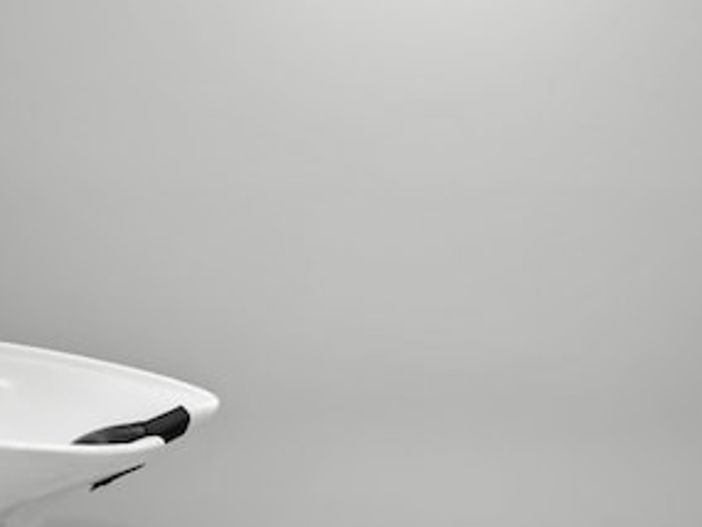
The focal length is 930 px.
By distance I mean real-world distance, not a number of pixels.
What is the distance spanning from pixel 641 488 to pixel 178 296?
3.40 feet

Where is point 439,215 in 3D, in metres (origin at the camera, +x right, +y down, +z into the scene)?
(0.19, -0.10, 1.91)

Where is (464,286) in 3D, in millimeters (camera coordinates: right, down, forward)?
(236, 48, 1911)

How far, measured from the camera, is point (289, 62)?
1942 mm

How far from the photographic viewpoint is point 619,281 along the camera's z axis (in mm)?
1883

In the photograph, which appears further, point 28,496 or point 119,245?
point 119,245

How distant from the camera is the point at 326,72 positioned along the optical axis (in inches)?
76.2

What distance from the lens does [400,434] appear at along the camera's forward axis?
75.8 inches

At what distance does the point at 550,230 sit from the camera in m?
1.89

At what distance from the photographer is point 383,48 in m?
1.93

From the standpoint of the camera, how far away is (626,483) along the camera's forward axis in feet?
6.17

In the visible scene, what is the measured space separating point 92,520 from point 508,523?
864 millimetres

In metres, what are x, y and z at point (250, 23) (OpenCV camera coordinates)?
(-0.21, -0.50, 1.95)

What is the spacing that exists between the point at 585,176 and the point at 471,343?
42cm

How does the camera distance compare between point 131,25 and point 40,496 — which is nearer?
point 40,496

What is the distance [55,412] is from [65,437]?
0.06m

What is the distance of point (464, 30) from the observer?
1.91m

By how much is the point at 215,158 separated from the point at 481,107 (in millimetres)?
561

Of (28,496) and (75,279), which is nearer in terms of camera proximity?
(28,496)

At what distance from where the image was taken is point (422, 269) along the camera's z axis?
1.92 m

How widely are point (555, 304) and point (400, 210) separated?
374 millimetres
